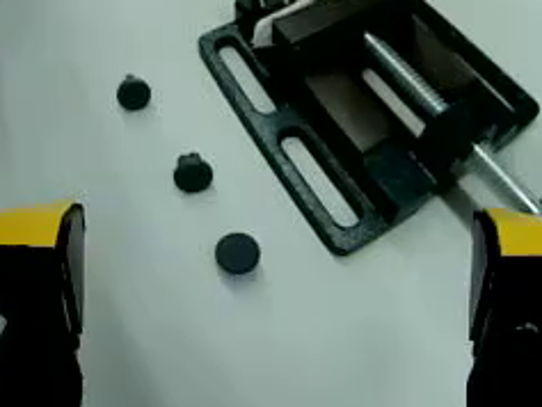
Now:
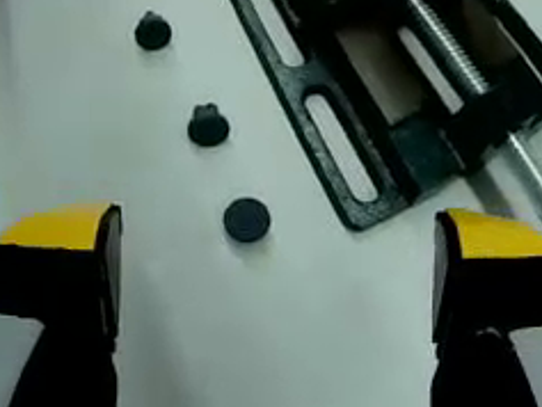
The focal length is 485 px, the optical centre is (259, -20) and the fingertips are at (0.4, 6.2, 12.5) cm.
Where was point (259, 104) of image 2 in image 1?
[238, 149]
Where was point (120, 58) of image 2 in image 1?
[104, 118]
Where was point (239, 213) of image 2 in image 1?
[229, 248]
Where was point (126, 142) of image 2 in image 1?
[116, 195]
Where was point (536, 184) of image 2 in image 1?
[506, 186]
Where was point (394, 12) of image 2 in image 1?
[358, 58]
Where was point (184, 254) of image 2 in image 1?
[181, 292]
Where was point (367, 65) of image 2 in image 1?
[336, 105]
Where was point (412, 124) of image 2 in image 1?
[383, 150]
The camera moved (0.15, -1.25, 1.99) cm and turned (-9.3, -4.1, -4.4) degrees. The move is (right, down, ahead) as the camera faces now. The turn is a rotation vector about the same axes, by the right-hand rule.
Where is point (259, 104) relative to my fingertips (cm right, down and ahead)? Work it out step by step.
Same point in image 1: (238, 149)
Lens distortion: too large to triangulate
Depth ≈ 22.0 cm
Right of the camera ≈ 0.0 cm
Down from the camera ≈ 5.8 cm
Offset = (right, down, depth) − fingertips = (0.0, 5.8, 22.0) − (0.4, 6.2, 12.5) = (-0.4, -0.4, 9.5) cm
Between the fingers? no
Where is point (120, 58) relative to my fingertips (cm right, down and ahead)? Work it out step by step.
Same point in image 1: (104, 118)
Lens distortion: too large to triangulate
Depth ≈ 23.9 cm
Right of the camera ≈ -7.1 cm
Down from the camera ≈ 4.0 cm
Offset = (right, down, depth) − fingertips = (-7.1, 4.0, 23.9) − (0.4, 6.2, 12.5) = (-7.5, -2.2, 11.4) cm
Between the fingers? no
